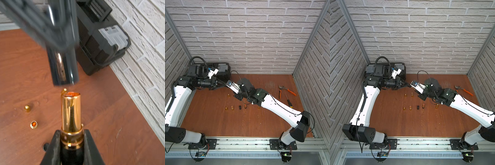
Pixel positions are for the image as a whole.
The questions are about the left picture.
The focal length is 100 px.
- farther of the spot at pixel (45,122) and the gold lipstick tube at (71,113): The spot at pixel (45,122).
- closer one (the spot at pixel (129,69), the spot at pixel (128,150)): The spot at pixel (128,150).
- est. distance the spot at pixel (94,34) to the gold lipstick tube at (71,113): 375 millimetres.
